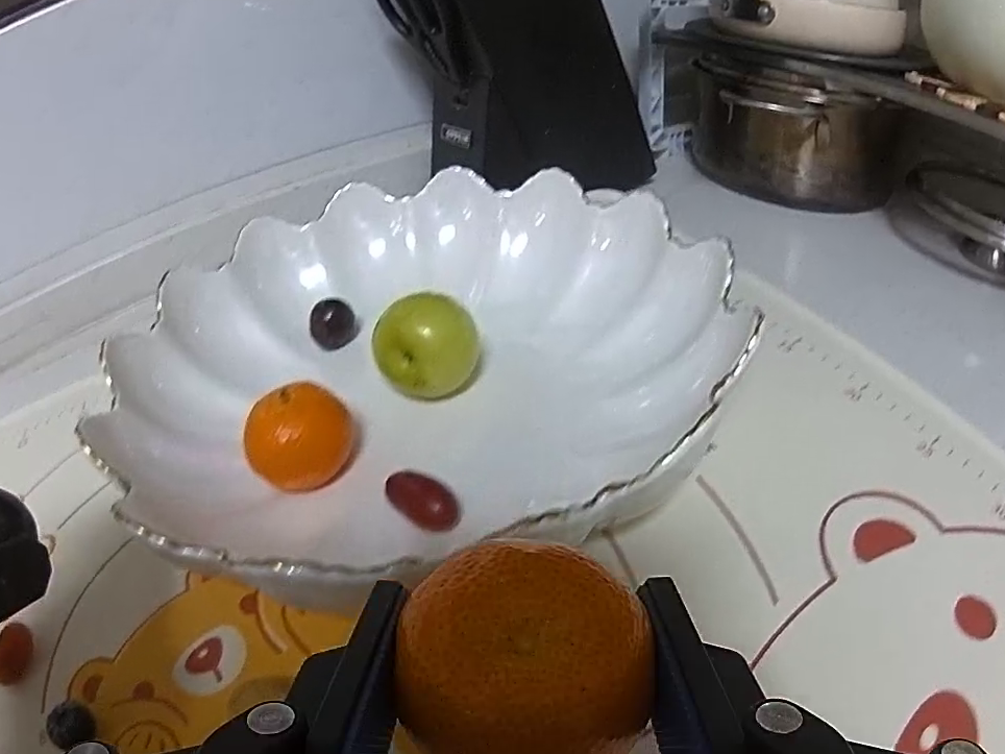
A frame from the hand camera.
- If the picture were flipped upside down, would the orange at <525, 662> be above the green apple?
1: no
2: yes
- 2: yes
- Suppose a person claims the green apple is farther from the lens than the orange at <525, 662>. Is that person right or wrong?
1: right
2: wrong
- 1: right
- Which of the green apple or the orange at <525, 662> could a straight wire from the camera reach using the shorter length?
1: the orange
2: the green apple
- 1: the orange
